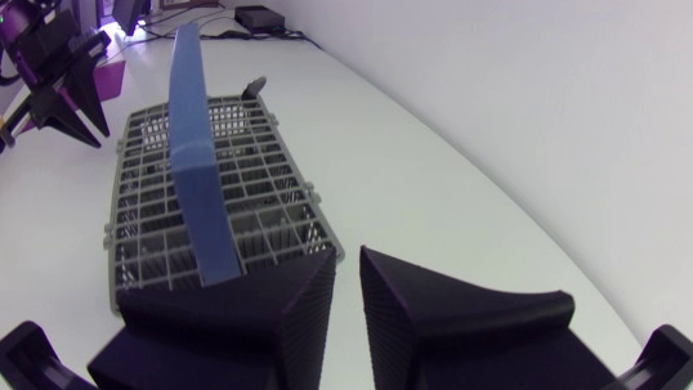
Input: How far does pixel (x=568, y=88) sit from the basket @ (x=151, y=224)? Tell me briefly.
Output: Just about 50.8 centimetres.
Input: Please tell me the depth of the basket @ (x=151, y=224) as seen from the camera. Tell me briefly.
Output: Somewhere near 16.2 centimetres.
Input: I want to know how far pixel (x=123, y=192) is from the camera. Answer in a sentence.
Output: Its depth is about 17.2 centimetres.
Input: How far away from the viewer does pixel (x=214, y=195) sit? Tell me briefly.
Output: Looks like 9.6 centimetres.
Input: Find the real distance, not the image one, between pixel (x=473, y=128) and pixel (x=214, y=195). Tell me briefly.
Output: Best guess: 49.4 centimetres.
Input: Of the two, pixel (x=568, y=88) and pixel (x=142, y=152), which one is farther back? Answer in a sentence.
Output: It's pixel (x=568, y=88).
Input: From the camera's viewpoint, is pixel (x=302, y=224) closer in than pixel (x=473, y=128)?
Output: Yes.
